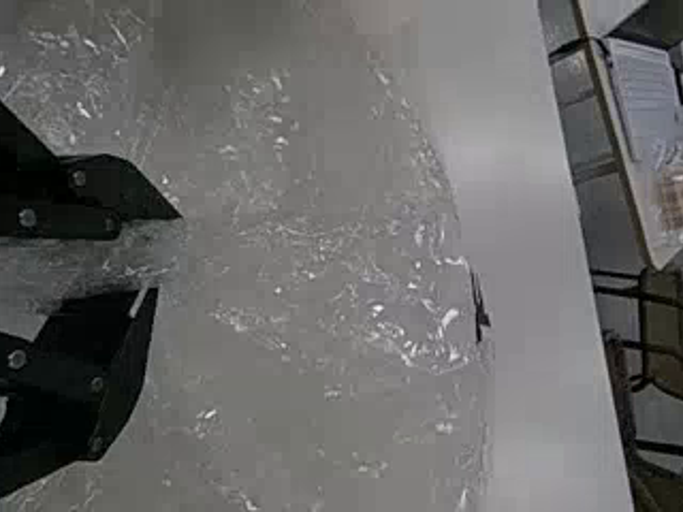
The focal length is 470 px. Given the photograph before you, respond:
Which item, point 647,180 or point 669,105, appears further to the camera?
point 669,105

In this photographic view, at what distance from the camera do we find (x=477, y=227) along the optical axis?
0.335 m

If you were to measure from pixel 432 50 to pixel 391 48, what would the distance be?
0.145 ft

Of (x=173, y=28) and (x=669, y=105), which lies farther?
(x=669, y=105)

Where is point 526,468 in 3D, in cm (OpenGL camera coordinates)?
(13.6, -15.7, -33.2)

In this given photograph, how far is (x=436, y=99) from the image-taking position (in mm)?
327

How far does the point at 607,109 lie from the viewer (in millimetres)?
814

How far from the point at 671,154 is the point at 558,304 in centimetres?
79.2

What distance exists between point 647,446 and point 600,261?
2.901ft

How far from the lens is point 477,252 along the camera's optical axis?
330mm

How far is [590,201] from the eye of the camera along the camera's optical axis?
2.230 metres

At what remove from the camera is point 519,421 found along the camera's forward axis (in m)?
0.335

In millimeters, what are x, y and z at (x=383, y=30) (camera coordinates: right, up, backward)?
(28, 148, -301)

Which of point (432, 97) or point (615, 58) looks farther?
point (615, 58)

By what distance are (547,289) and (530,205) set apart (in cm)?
7.3

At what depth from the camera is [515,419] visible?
33.2 centimetres

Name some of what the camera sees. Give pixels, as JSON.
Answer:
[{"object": "bubble wrap", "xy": [342, 289]}]

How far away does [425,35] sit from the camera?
32.9 centimetres
